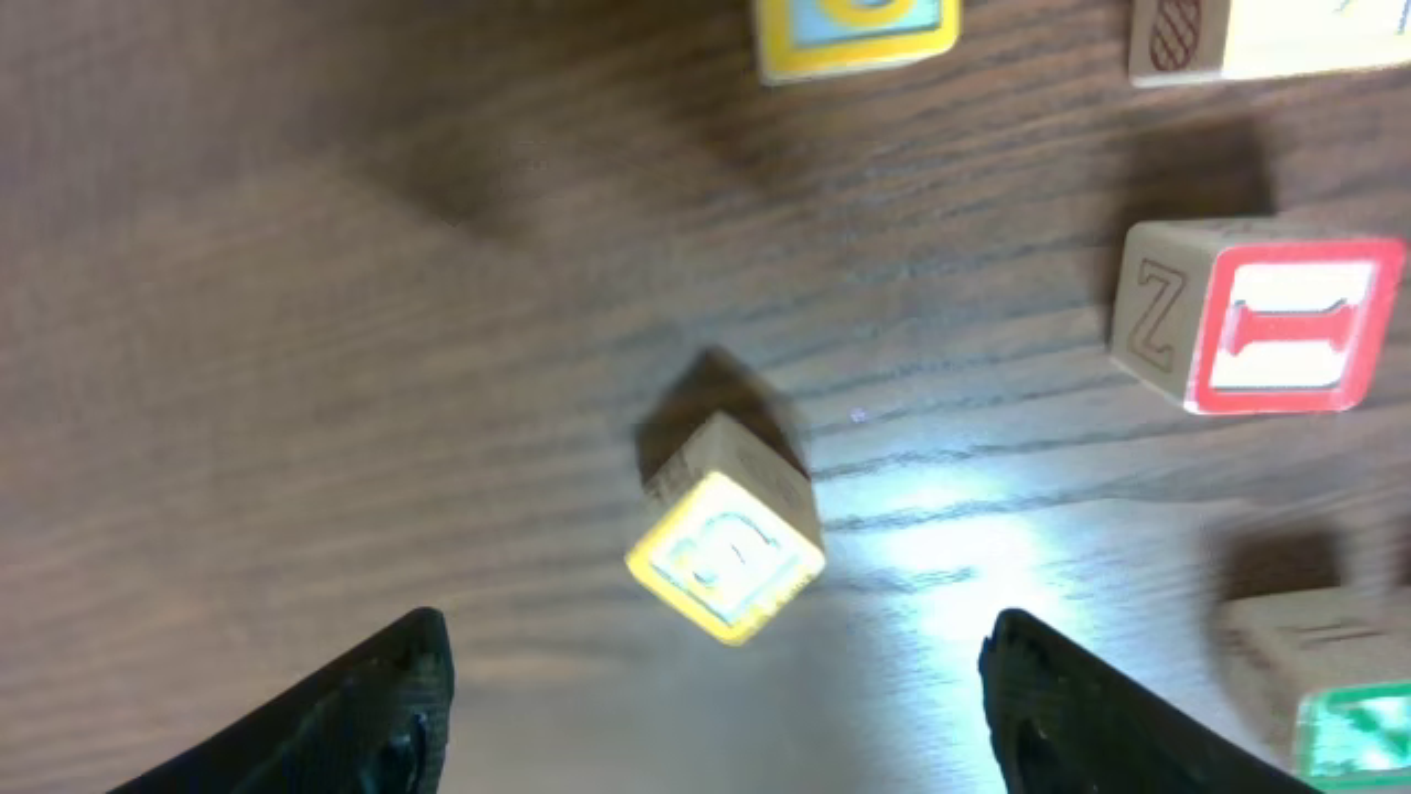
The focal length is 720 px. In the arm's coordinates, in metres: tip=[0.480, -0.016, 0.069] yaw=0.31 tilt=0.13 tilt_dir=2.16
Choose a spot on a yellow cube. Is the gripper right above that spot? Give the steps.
Yellow cube: at (825, 36)
Where the gripper would land: (714, 498)
Gap right in the image ≈ 0.016 m
Gap up in the image ≈ 0.080 m
Image right, in the arm's axes = (cos(yaw), sin(yaw)) = (cos(0.31), sin(0.31)) = (0.952, 0.305)
Image up, in the arm's axes = (-sin(yaw), cos(yaw)) = (-0.305, 0.952)
Move = gap right × image right + gap up × image up = 0.016 × (0.952, 0.305) + 0.080 × (-0.305, 0.952) = (-0.009, 0.081) m
Goal = tip + move = (0.480, -0.016) + (-0.009, 0.081) = (0.471, 0.065) m
Length of the move = √((-0.009)² + 0.081²) = 0.081 m
Lined up (within 0.02 m)? 0.081 ≥ 0.02, so no
